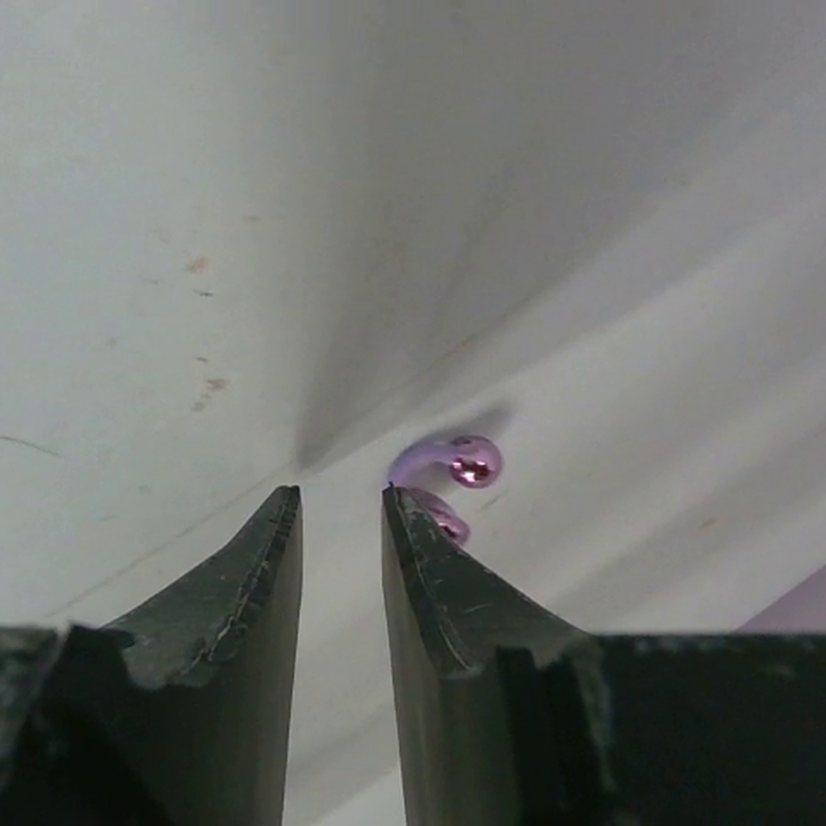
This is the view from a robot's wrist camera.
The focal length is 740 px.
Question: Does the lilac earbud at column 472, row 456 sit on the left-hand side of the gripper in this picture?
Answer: No

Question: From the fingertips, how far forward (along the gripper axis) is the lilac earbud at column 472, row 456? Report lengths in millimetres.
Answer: ~24 mm

